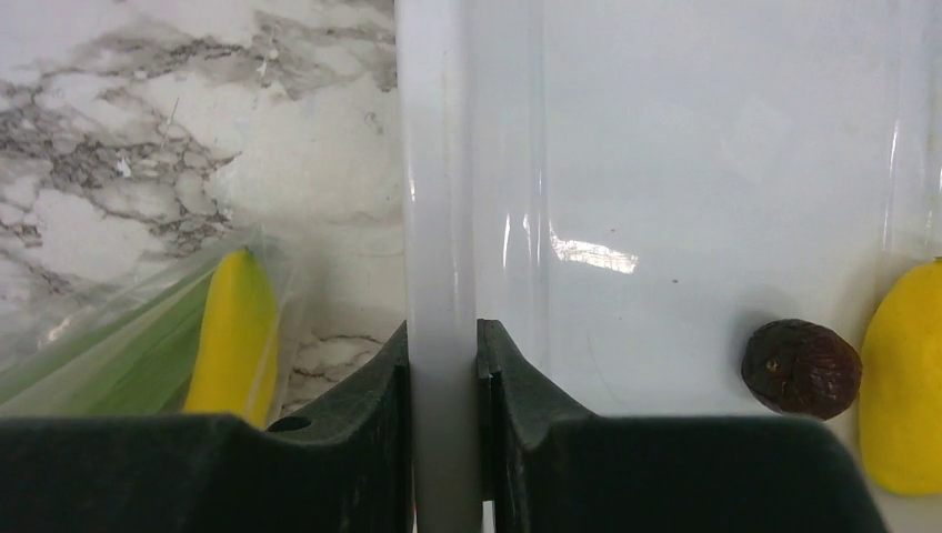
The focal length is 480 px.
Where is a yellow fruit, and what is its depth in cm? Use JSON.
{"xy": [901, 354], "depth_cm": 22.6}
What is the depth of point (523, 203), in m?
0.26
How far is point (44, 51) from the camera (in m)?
0.23
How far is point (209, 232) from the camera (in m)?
0.25
